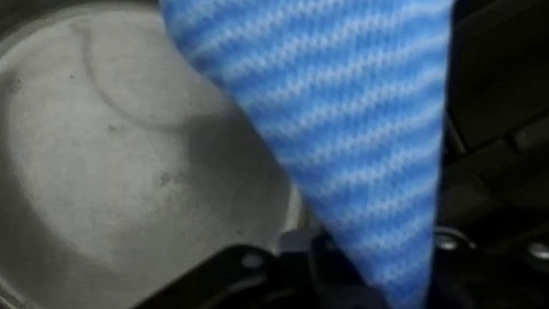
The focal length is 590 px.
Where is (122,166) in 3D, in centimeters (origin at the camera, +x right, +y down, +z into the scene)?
(-5.1, 0.4, 19.7)

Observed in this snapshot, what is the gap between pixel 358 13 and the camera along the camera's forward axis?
4.28 inches

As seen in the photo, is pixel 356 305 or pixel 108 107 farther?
pixel 108 107

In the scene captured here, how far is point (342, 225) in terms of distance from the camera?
0.12 m

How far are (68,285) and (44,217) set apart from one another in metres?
0.03

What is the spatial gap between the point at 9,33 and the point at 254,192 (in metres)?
0.09

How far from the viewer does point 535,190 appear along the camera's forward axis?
0.28m

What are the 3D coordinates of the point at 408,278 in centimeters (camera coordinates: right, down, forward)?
(2.5, 2.4, 11.5)

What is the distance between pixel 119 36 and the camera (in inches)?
7.28

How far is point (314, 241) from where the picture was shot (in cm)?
13.1

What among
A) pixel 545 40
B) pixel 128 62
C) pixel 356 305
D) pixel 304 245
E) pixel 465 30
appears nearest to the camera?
pixel 356 305

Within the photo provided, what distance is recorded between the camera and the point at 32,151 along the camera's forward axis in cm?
19.3

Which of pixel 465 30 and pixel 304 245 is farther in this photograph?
pixel 465 30

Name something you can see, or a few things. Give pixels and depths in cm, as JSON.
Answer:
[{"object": "blue striped cloth", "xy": [335, 34], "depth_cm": 11.0}]

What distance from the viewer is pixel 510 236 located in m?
0.28

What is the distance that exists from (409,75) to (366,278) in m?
0.04

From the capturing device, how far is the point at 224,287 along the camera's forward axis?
0.361ft
